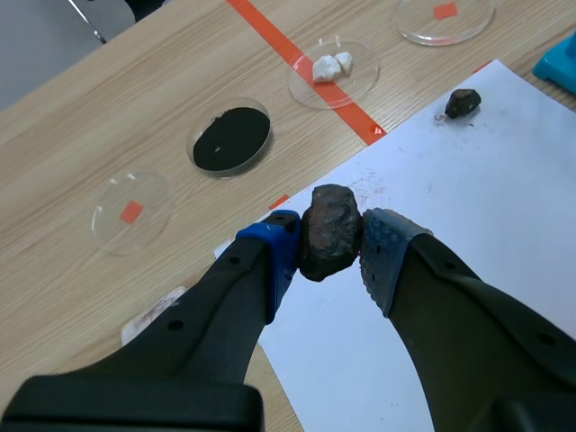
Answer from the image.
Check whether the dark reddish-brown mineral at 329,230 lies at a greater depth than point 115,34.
no
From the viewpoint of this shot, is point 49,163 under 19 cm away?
no
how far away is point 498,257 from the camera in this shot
24.0 cm
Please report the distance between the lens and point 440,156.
28.3 cm
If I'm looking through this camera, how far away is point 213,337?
7.5 cm
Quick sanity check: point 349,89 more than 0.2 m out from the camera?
yes
